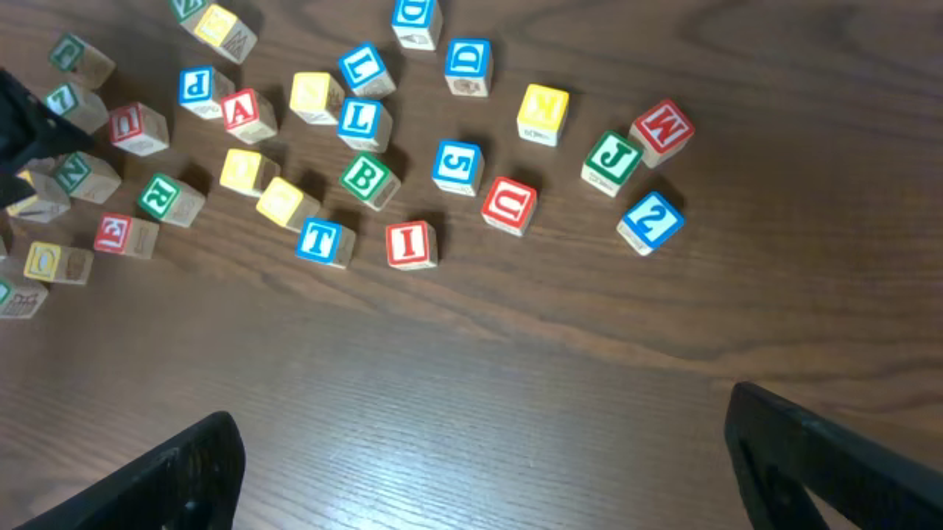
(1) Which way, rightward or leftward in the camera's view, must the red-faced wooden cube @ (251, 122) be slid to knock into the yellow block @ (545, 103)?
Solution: Rightward.
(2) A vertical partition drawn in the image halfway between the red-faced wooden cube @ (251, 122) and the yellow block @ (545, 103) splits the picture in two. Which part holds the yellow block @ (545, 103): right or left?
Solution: Right.
